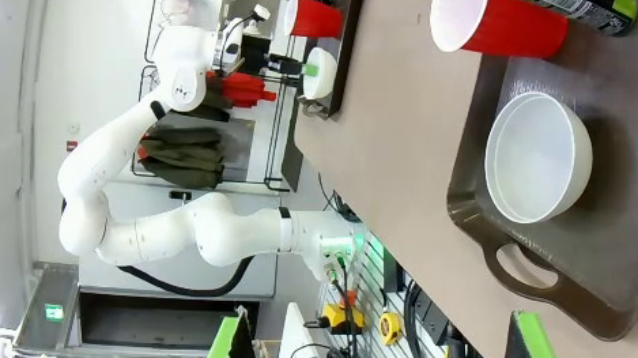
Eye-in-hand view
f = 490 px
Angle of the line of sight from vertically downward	73°
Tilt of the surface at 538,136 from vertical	51°
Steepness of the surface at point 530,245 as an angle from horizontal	1°
